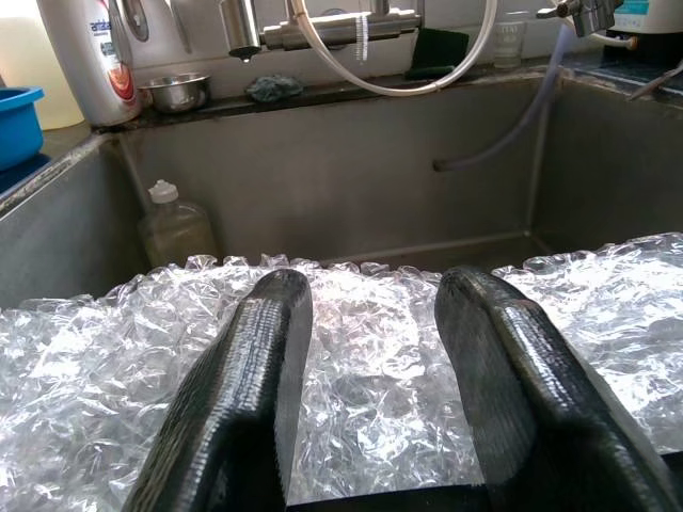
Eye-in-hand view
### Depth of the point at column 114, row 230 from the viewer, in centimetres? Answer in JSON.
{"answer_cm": 45.9}

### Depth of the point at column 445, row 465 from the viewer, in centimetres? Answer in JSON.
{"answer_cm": 9.6}

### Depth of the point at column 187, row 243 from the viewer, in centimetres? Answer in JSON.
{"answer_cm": 52.1}

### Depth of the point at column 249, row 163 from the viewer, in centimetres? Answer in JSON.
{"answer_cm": 53.8}

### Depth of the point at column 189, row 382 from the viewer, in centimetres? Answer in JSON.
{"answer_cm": 6.4}

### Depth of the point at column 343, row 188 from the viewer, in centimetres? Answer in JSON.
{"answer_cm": 56.9}

